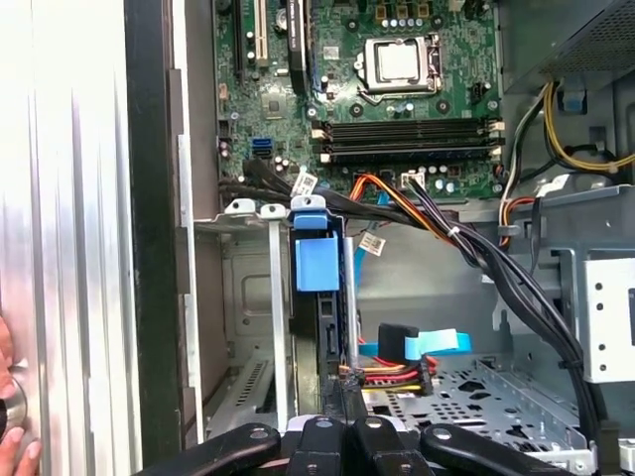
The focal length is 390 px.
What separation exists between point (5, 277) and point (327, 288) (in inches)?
12.89

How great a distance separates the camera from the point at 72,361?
0.353m

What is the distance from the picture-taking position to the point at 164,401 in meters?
0.179

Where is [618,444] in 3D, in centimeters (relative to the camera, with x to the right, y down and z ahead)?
(15.2, 10.2, 19.6)

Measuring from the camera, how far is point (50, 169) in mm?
354

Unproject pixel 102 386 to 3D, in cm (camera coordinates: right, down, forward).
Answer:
(-19.6, 13.1, 35.4)

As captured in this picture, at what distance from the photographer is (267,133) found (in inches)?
13.27

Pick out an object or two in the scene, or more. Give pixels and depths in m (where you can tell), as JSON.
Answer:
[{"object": "blue data cable", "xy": [422, 343]}, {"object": "red-yellow power plug", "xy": [391, 374], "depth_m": 0.196}]

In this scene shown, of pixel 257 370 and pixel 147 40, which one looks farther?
pixel 257 370

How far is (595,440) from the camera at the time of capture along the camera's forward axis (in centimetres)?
20.1

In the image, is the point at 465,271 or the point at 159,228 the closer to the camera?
the point at 159,228

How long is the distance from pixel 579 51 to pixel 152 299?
1.062 ft

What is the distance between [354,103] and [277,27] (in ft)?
0.305

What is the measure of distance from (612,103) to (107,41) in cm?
46.3

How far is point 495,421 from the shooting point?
24.4 cm

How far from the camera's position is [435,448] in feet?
0.343

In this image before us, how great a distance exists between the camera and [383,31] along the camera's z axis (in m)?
0.340

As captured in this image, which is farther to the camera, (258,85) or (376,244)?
(258,85)
